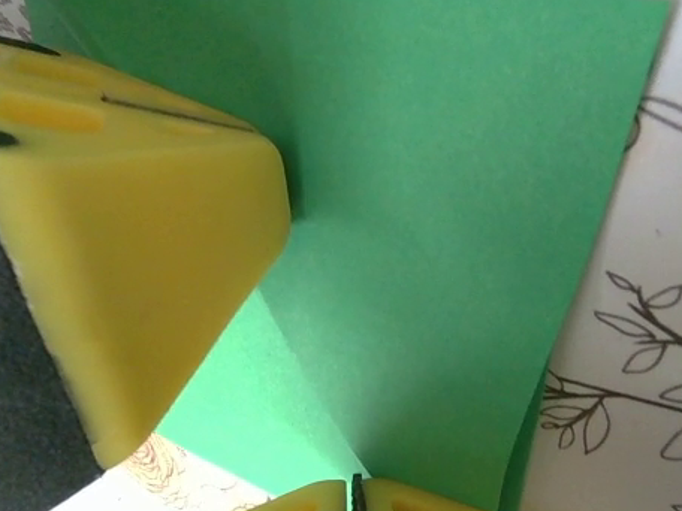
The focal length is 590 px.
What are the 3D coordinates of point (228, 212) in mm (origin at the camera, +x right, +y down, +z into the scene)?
(-13, -5, 68)

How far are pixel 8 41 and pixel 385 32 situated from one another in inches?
2.20

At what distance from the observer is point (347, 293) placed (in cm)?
8.1

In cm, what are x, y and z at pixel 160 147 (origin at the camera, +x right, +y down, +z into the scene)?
(-1.8, -1.1, 5.9)

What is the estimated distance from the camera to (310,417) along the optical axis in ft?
0.317

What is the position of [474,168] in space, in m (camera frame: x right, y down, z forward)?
(0.015, -0.010, 0.065)

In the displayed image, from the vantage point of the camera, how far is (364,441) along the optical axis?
90mm

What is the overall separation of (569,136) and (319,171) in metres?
0.031

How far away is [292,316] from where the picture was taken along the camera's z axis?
90 mm

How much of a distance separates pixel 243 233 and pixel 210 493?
82 millimetres

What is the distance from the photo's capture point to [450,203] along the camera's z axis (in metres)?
0.068

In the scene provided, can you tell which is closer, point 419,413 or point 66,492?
point 66,492

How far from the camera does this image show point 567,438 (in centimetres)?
7.2

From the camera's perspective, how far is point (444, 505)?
0.077 meters

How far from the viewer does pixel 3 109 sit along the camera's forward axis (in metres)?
0.058

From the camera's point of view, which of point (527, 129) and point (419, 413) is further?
point (419, 413)

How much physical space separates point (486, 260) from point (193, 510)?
10.5cm

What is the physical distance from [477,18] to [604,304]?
0.109 feet

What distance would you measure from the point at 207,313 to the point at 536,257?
3.8cm

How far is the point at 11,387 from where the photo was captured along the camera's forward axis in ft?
0.172
